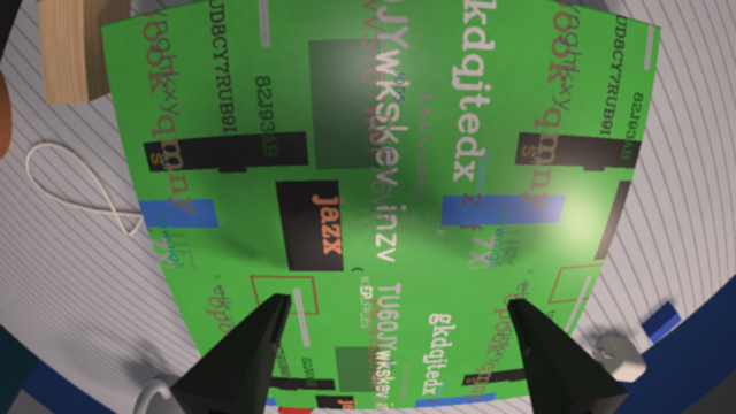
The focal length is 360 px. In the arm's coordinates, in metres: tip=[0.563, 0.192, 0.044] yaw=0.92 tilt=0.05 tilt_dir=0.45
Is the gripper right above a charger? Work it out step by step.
Charger: pixel (619, 358)
Going straight down, the gripper lands at: (398, 275)
Gap right in the image ≈ 0.192 m
Gap up in the image ≈ -0.108 m
Image right, in the arm's axes = (cos(yaw), sin(yaw)) = (cos(0.92), sin(0.92)) = (0.606, 0.796)
Image up, in the arm's axes = (-sin(yaw), cos(yaw)) = (-0.796, 0.606)
Move = gap right × image right + gap up × image up = 0.192 × (0.606, 0.796) + (-0.108) × (-0.796, 0.606) = (0.202, 0.087) m
New position = tip + move = (0.563, 0.192) + (0.202, 0.087) = (0.765, 0.279) m
Distance to move = √(0.202² + 0.087²) = 0.220 m
Lined up (within 0.02 m)? 0.220 ≥ 0.02, so no
